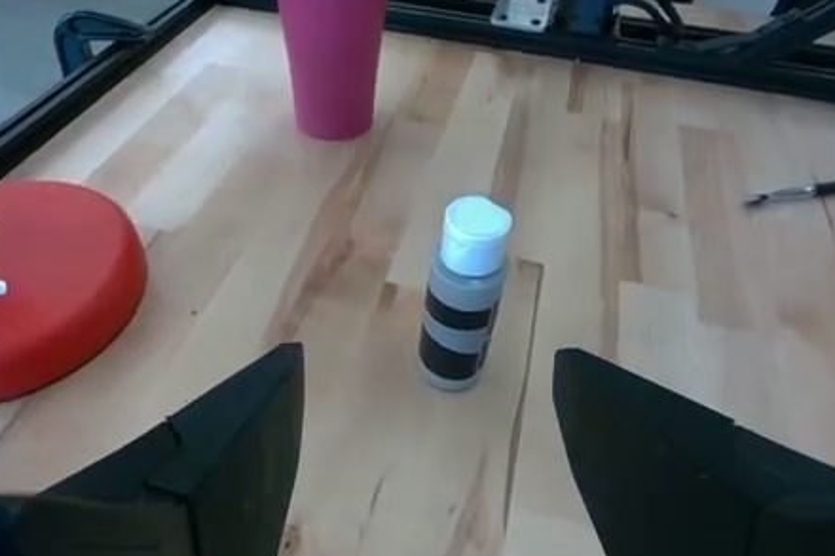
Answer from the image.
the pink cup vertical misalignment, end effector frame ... 6.1 cm up
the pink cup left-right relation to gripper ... Left
